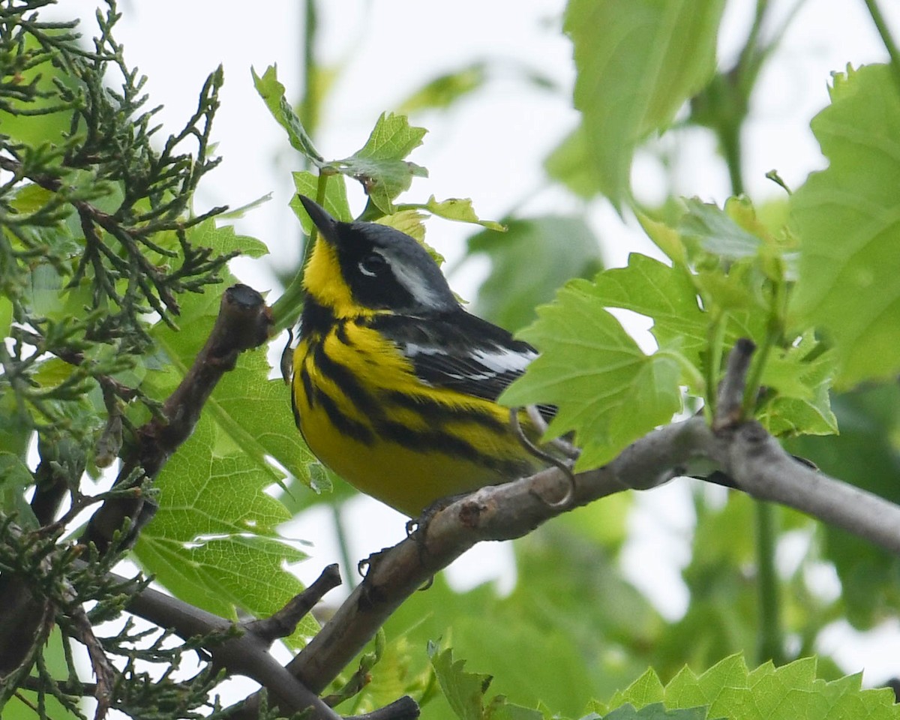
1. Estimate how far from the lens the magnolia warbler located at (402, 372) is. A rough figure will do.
The depth is 34 centimeters.
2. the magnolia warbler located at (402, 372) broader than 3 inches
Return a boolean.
false
